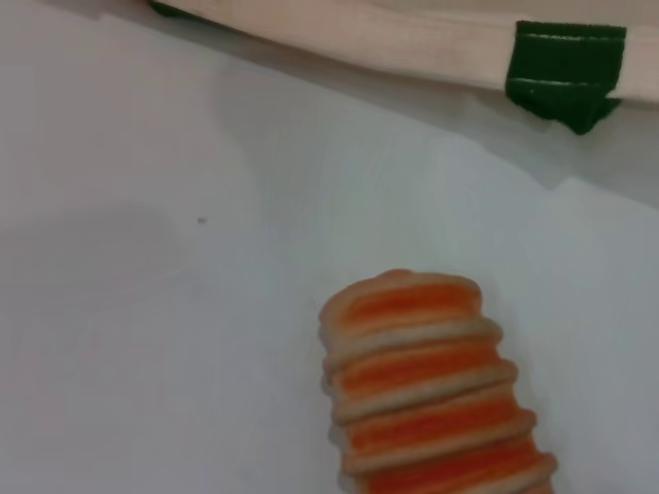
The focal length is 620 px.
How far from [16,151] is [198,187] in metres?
0.07

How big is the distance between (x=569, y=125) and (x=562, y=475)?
0.13 m

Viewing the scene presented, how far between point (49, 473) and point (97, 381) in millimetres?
34

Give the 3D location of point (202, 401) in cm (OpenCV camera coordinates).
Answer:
(-4.9, 5.6, 22.9)

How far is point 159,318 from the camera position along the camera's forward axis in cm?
23.5

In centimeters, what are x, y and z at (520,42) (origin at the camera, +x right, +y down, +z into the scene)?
(7.1, -7.9, 24.1)

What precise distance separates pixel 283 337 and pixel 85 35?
0.486 ft

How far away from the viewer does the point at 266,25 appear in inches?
9.80

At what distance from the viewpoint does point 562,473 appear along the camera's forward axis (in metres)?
0.23

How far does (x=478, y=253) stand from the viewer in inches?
9.82

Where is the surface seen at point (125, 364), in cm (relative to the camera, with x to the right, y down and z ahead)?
(-7.7, 4.3, 23.0)

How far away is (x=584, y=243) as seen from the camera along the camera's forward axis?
0.827 feet

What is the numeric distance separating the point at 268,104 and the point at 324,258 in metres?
0.07

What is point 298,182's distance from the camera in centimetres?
25.2

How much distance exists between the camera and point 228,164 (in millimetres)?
251

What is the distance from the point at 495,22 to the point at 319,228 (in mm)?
108

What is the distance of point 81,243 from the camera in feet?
0.79

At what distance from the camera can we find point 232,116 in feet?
0.84
